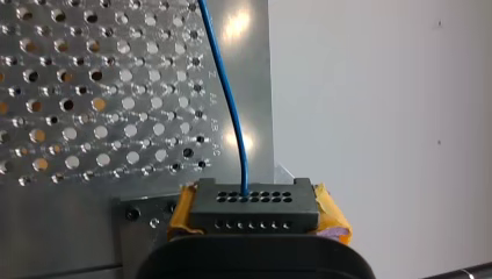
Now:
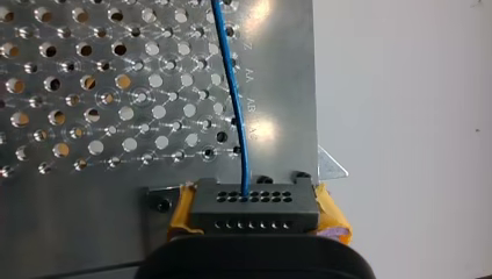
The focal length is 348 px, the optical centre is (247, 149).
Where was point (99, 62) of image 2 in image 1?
[77, 86]
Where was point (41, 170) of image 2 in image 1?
[21, 182]
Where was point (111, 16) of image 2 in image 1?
[89, 47]
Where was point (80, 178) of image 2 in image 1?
[56, 190]
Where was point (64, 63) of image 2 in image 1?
[45, 87]
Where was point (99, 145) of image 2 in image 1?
[75, 160]
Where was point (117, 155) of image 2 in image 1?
[91, 169]
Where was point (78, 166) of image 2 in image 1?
[55, 179]
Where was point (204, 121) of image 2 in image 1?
[172, 139]
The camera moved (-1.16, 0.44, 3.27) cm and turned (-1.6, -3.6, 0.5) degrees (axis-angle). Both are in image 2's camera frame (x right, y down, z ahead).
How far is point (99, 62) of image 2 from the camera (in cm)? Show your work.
Same point in image 1: (77, 86)
Lens distortion: small
With the camera's turn undone = (77, 86) rotated by (1.6, 3.6, -0.5) degrees = (102, 79)
Parallax in y = 79 - 62 = 17 px
Pixels from centre = 79 - 149 = -70 px
Depth = (focal length · move down - pixels from centre · move ahead) / parallax = (348 · 0.44 - (-70) · 3.27) / 17 = (153.12 - (-228.9)) / 17 = 382.02 / 17 = 22.5 cm
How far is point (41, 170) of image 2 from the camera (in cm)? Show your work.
Same point in image 1: (21, 182)
Lens distortion: small
With the camera's turn undone = (21, 182) rotated by (1.6, 3.6, -0.5) degrees = (52, 173)
Parallax in x = 52 - 41 = 11 px
Pixels from centre = 52 - 247 = -195 px
Depth = (focal length · move right - pixels from centre · move ahead) / parallax = (348 · (-1.16) - (-195) · 3.27) / 11 = (-403.68 - (-637.65)) / 11 = 233.97 / 11 = 21.3 cm
